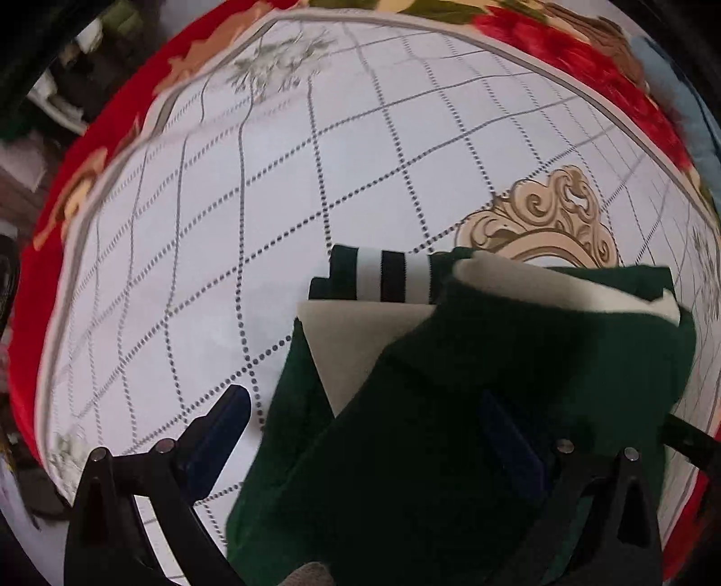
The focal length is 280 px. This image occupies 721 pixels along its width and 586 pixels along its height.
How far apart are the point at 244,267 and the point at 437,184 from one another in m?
0.122

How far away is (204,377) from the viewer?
136 millimetres

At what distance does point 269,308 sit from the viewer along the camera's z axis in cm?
14.0

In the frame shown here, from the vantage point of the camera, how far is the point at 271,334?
0.138m

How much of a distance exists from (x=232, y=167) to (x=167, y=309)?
0.105 m

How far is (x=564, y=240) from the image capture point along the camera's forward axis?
0.472 feet

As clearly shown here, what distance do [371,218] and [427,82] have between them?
147 mm

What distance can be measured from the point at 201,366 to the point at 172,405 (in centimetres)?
3.7

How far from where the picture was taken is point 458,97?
167mm

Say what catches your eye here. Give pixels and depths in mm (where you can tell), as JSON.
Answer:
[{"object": "white quilted bed cover", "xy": [225, 203], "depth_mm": 155}, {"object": "black-and-white striped cuff", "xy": [392, 275]}, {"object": "red floral blanket", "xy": [563, 50]}, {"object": "dark green garment", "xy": [496, 388]}, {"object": "beige ornate motif", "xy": [541, 221], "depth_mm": 146}]

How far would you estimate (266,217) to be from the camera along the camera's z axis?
0.495 ft

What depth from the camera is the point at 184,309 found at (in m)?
0.144

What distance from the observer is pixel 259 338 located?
0.453 feet

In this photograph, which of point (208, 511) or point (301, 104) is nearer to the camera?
point (208, 511)

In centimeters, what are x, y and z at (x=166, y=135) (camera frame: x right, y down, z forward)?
(-18.4, -15.6, 17.2)

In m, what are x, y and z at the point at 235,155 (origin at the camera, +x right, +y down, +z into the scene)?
(-0.092, -0.105, 0.162)

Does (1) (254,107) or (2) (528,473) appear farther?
(1) (254,107)
